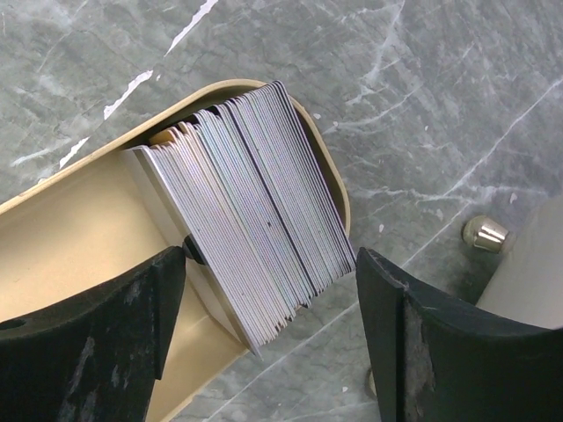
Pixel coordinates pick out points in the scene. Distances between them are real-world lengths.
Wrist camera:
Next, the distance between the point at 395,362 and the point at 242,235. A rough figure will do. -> Estimated: 7 centimetres.
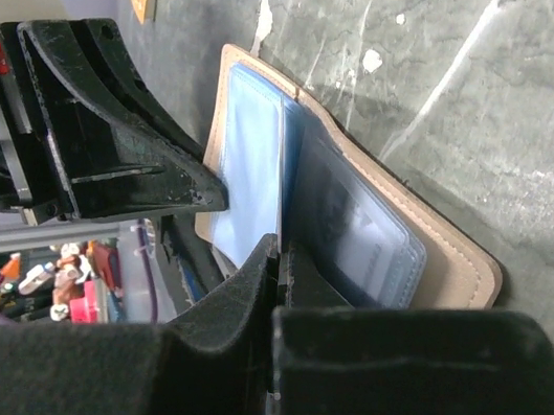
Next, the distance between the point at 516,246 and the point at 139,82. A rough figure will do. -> Estimated: 22 centimetres.
